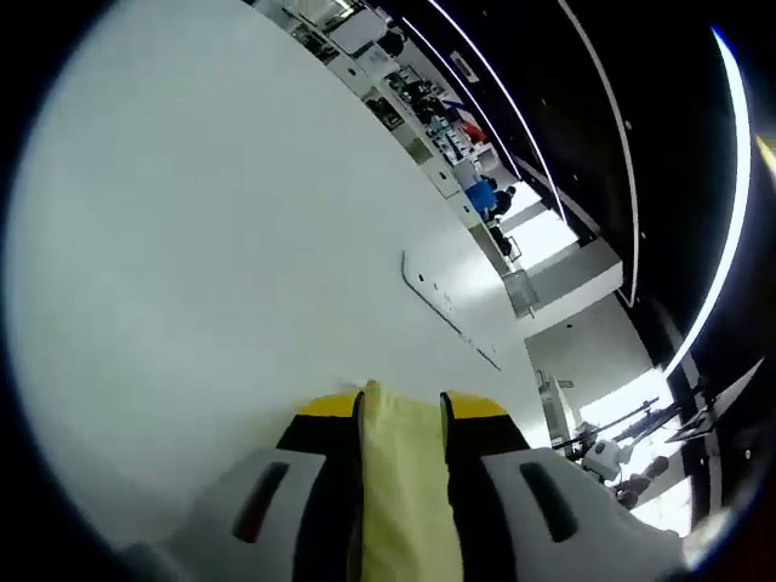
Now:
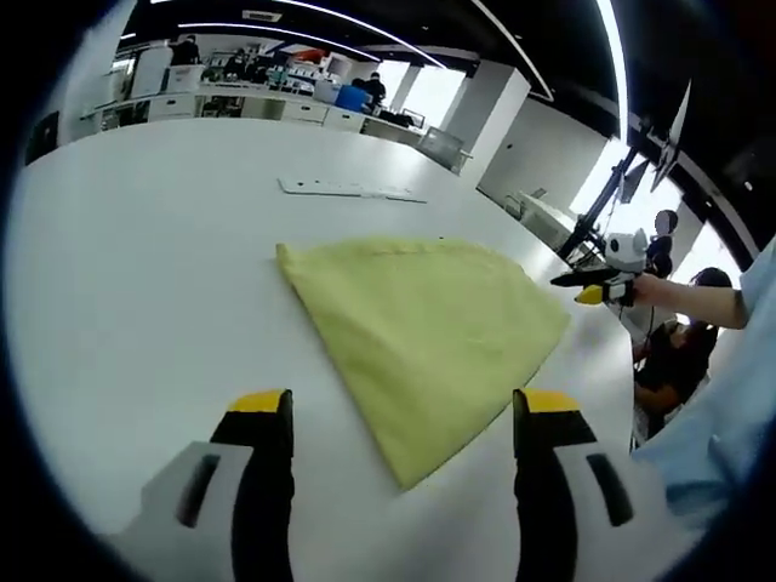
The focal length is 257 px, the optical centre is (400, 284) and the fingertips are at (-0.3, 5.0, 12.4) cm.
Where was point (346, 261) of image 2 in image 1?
[423, 437]
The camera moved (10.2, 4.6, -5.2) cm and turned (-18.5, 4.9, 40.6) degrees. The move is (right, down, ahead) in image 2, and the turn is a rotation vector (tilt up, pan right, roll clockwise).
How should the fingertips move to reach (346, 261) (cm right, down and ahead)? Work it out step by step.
Same point in image 1: (423, 437)
Lens distortion: too large to triangulate
Estimated depth ~ 24.6 cm
Right of the camera ~ -5.3 cm
Down from the camera ~ -2.3 cm
Offset = (right, down, depth) - fingertips = (-5.3, -2.3, 24.6) - (-0.3, 5.0, 12.4) = (-5.0, -7.3, 12.2) cm
Between the fingers? no
